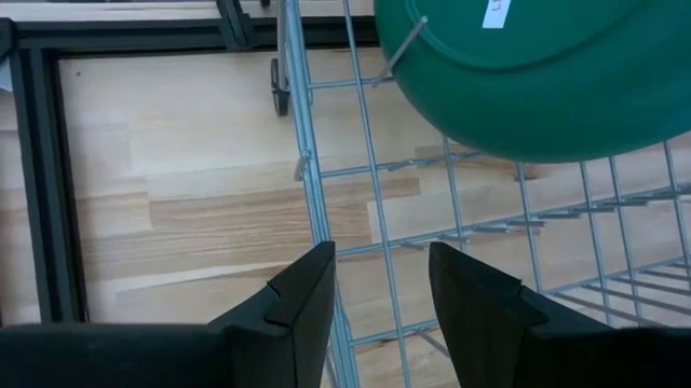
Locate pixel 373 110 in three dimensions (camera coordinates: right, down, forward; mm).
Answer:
(21, -77, 310)

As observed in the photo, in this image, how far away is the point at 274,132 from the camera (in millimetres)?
291

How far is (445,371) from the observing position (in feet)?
1.028

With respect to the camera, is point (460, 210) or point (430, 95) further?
point (460, 210)

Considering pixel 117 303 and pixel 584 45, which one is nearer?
pixel 584 45

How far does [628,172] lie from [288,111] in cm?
36.0

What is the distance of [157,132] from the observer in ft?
0.893

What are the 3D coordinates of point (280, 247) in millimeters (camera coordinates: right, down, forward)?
(-57, 41, 289)

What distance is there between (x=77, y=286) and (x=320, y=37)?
10.48 inches

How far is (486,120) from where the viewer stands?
0.608 ft

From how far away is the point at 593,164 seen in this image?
14.18 inches

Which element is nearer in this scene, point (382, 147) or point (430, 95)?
point (430, 95)

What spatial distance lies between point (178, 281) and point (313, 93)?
0.188 meters

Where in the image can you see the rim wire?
(313, 205)

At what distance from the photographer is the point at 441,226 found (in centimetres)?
32.0

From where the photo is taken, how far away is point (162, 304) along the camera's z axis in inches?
10.58

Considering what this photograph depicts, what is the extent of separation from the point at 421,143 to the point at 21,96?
0.304m

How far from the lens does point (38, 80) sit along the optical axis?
0.798 feet
